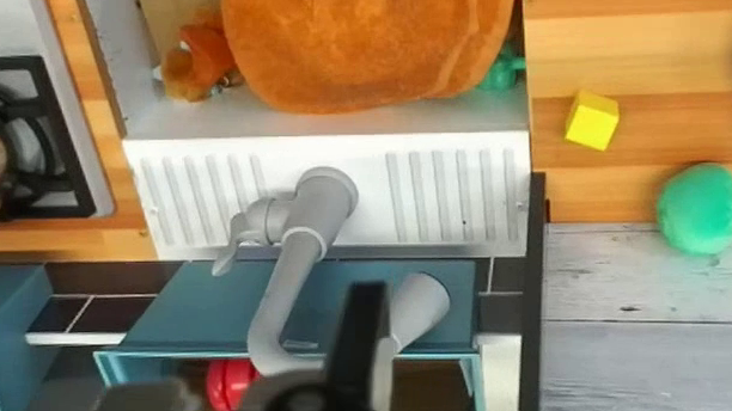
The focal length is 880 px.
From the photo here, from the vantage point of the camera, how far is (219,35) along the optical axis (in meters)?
0.718

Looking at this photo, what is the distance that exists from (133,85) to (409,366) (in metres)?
0.311

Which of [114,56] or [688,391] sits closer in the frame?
[688,391]

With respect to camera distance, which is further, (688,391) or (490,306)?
(490,306)

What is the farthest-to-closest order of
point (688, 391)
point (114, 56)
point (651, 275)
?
point (114, 56) → point (651, 275) → point (688, 391)

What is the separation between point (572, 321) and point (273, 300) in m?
0.194

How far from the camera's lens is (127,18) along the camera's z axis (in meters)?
0.714

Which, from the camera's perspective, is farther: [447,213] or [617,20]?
[447,213]

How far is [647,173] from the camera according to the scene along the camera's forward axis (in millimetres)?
626

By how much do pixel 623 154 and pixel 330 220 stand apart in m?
0.218

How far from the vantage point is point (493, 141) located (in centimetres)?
63.9

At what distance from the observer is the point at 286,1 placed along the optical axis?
61.9 cm

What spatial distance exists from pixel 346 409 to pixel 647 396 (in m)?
0.437

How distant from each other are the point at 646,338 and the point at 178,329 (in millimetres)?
308

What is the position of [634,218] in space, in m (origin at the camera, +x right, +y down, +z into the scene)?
(0.203, 0.009, 0.645)

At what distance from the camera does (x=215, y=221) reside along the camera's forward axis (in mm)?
729

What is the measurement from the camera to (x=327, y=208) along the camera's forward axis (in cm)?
64.4

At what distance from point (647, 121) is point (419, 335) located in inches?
8.83

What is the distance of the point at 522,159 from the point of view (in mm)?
642

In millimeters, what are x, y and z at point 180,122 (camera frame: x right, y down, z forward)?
(-144, -65, 722)

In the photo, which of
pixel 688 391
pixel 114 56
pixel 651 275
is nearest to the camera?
pixel 688 391

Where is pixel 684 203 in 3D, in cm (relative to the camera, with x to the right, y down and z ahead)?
(22.2, -0.1, 58.9)

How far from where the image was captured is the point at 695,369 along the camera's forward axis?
1.687ft
